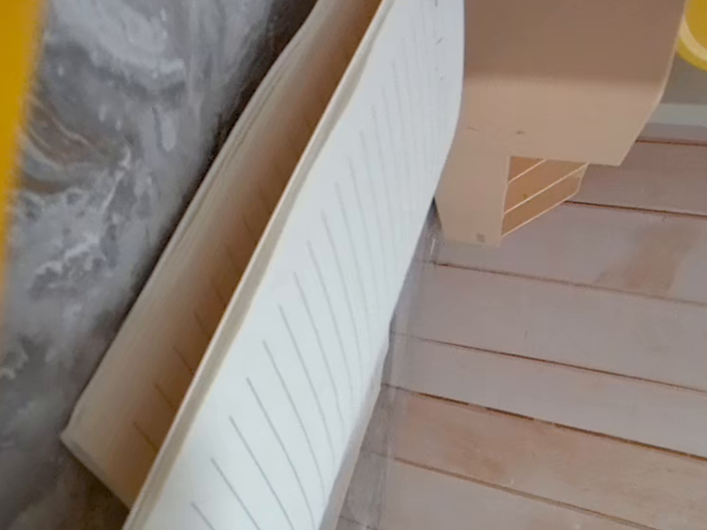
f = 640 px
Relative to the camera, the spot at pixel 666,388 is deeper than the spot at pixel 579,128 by 0.312 meters.
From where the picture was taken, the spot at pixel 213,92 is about 0.128 meters away.
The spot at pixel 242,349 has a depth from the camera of 0.110 meters.
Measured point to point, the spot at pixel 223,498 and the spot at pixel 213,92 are 0.074 meters apart.
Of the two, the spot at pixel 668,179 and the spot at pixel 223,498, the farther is the spot at pixel 668,179.
